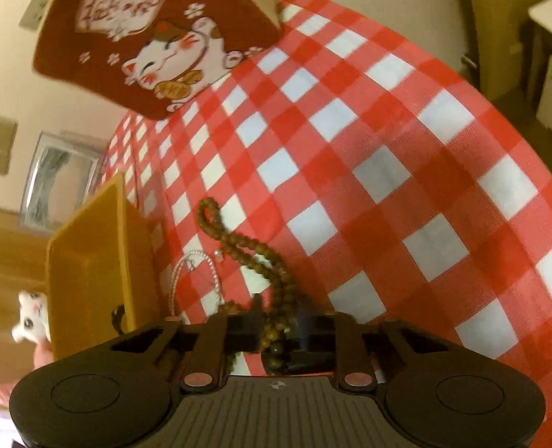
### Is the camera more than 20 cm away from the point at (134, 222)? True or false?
True

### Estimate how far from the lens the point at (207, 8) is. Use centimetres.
18.7

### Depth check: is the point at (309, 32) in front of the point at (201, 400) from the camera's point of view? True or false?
False

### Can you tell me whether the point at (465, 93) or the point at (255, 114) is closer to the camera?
point at (465, 93)

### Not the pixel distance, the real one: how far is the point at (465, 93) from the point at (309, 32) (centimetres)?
16.1

